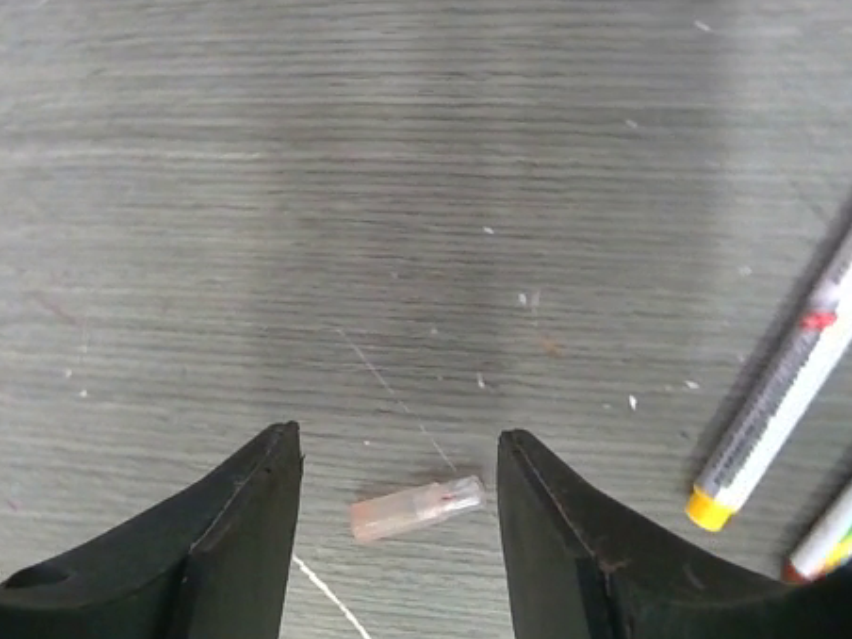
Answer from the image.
### Which horizontal direction, as seen in the wrist camera image, should the white scratch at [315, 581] be moved so it's aligned with the gripper?
(A) right
(B) left
A

### From the small translucent pen cap at [377, 517] to the white scratch at [315, 581]: what is the 3D move in camera-relative left/right, up/down and forward/back?
(A) left 1.7 cm; up 2.0 cm; forward 1.1 cm
(B) left 1.7 cm; down 2.0 cm; forward 1.1 cm
B

